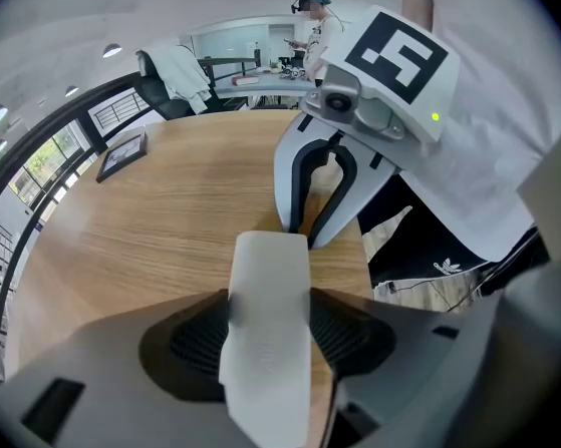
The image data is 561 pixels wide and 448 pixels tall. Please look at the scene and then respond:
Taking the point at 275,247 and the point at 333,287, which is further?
the point at 333,287

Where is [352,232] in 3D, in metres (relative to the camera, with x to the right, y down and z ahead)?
(0.087, 0.010, 0.175)

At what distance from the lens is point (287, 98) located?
2552mm

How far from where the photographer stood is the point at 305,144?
4.69 inches

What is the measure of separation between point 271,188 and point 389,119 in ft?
0.52

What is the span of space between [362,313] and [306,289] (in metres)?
0.05

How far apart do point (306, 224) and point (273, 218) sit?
4.1 centimetres

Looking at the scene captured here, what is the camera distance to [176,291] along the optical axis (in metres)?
0.13

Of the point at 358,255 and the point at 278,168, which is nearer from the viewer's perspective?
the point at 278,168

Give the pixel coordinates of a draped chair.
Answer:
(181, 78)

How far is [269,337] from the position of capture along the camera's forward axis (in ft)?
0.28

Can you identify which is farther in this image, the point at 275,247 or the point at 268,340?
the point at 275,247

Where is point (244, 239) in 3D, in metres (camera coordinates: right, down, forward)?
(-0.031, 0.013, 0.126)

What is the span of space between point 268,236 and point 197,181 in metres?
0.17

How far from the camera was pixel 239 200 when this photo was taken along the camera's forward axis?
19.7 centimetres

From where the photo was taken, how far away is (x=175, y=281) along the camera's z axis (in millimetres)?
136

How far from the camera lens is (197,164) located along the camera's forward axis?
24.2 cm

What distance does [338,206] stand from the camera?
124mm

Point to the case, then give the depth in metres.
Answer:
[269,328], 0.089 metres
